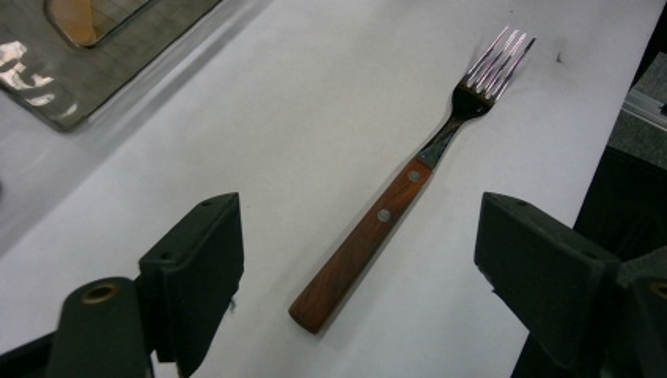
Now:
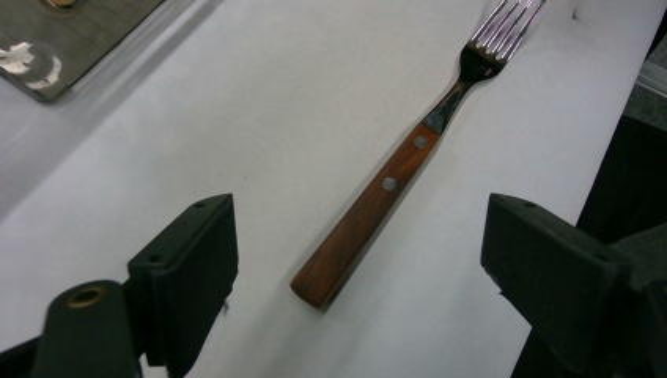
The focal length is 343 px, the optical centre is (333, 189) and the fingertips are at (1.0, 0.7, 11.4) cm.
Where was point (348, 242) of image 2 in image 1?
[345, 270]
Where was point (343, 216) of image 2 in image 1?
[340, 245]
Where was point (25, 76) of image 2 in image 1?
[47, 108]
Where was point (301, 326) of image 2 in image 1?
[297, 351]
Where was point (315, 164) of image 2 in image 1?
[314, 195]
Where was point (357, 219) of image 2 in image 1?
[354, 248]
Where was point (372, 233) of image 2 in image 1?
[366, 263]
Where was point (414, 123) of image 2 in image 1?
[408, 158]
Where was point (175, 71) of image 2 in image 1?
[185, 104]
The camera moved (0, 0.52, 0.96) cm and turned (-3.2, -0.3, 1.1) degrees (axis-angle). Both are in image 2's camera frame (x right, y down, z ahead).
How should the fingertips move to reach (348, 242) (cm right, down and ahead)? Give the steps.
In image 1: (345, 270)
Lens distortion: small
With the camera's turn undone = (345, 270) rotated by (3.2, 0.3, -1.1) degrees = (348, 250)
Disparity in y = 250 - 242 = 8 px, too small to triangulate
Estimated depth ~ 14.6 cm
Right of the camera = (x - centre x) * depth / focal length = (348 - 333) * 14.6 / 343 = 0.6 cm
Down from the camera = (y - centre y) * depth / focal length = (242 - 189) * 14.6 / 343 = 2.3 cm
Offset = (right, down, depth) - fingertips = (0.6, 2.3, 14.6) - (1.0, 0.7, 11.4) = (-0.4, 1.6, 3.2) cm
Is that point where the fingertips would close? no
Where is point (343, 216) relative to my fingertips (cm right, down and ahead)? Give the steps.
In image 1: (340, 245)
Lens distortion: small
With the camera's turn undone = (340, 245) rotated by (3.2, 0.3, -1.1) degrees = (343, 225)
Disparity in y = 225 - 216 = 9 px, too small to triangulate
Estimated depth ~ 15.2 cm
Right of the camera = (x - centre x) * depth / focal length = (343 - 333) * 15.2 / 343 = 0.4 cm
Down from the camera = (y - centre y) * depth / focal length = (216 - 189) * 15.2 / 343 = 1.2 cm
Offset = (right, down, depth) - fingertips = (0.4, 1.2, 15.2) - (1.0, 0.7, 11.4) = (-0.6, 0.5, 3.8) cm
Is that point where the fingertips would close? no
